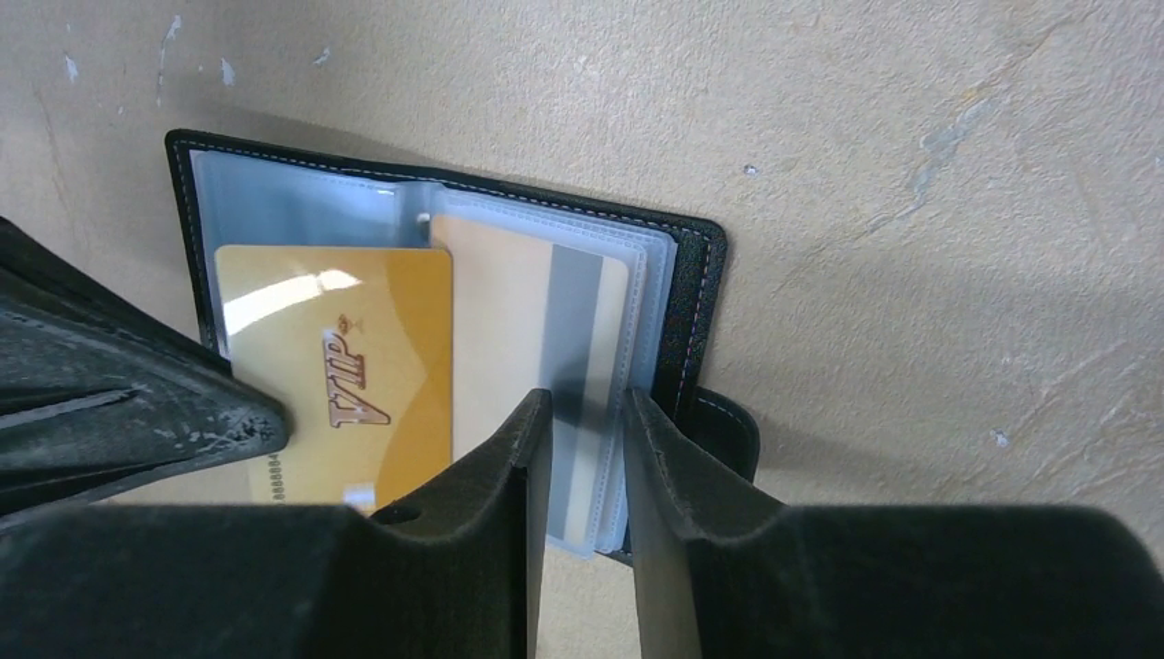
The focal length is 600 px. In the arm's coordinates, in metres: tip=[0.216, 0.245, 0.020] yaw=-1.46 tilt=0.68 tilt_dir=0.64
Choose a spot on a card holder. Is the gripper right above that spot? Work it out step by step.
Card holder: at (374, 184)
Spot straight below the gripper: (594, 392)
Offset right in the image ≈ -0.060 m
Offset up in the image ≈ 0.051 m
Image right, in the arm's axes = (cos(yaw), sin(yaw)) = (cos(-1.46), sin(-1.46)) = (0.111, -0.994)
Image up, in the arm's axes = (-sin(yaw), cos(yaw)) = (0.994, 0.111)
Move = offset right * image right + offset up * image up = -0.060 * (0.111, -0.994) + 0.051 * (0.994, 0.111) = (0.044, 0.065) m
Goal = tip + move = (0.216, 0.245) + (0.044, 0.065) = (0.260, 0.310) m
Length of the move = sqrt(0.044^2 + 0.065^2) = 0.078 m
Lined up (within 0.02 m)? 0.078 >= 0.02, so no
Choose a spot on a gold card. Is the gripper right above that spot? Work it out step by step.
Gold card: at (336, 312)
Spot straight below the gripper: (594, 392)
Offset right in the image ≈ -0.064 m
Offset up in the image ≈ 0.019 m
Image right, in the arm's axes = (cos(yaw), sin(yaw)) = (cos(-1.46), sin(-1.46)) = (0.111, -0.994)
Image up, in the arm's axes = (-sin(yaw), cos(yaw)) = (0.994, 0.111)
Move = offset right * image right + offset up * image up = -0.064 * (0.111, -0.994) + 0.019 * (0.994, 0.111) = (0.012, 0.066) m
Goal = tip + move = (0.216, 0.245) + (0.012, 0.066) = (0.228, 0.311) m
Length of the move = sqrt(0.012^2 + 0.066^2) = 0.067 m
Lined up (within 0.02 m)? 0.067 >= 0.02, so no
